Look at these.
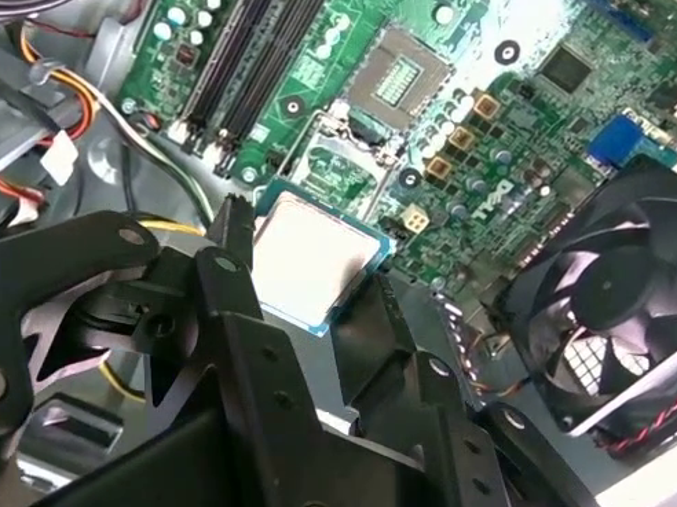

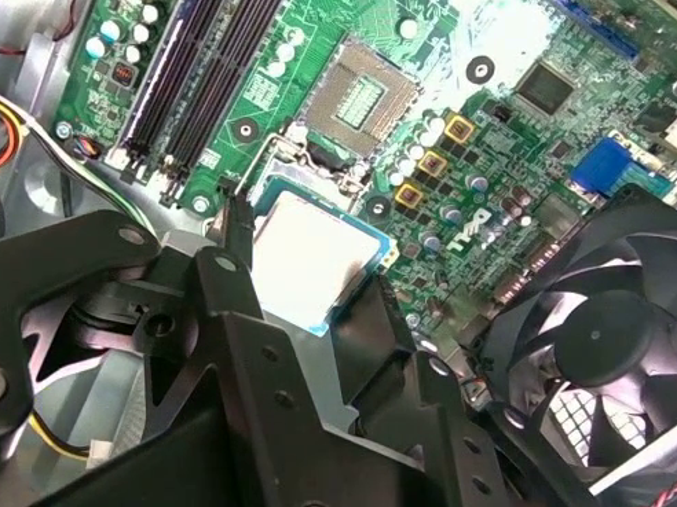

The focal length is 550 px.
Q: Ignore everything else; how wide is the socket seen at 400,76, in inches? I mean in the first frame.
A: 1.5 inches
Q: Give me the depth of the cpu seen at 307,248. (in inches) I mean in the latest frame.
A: 5.8 inches
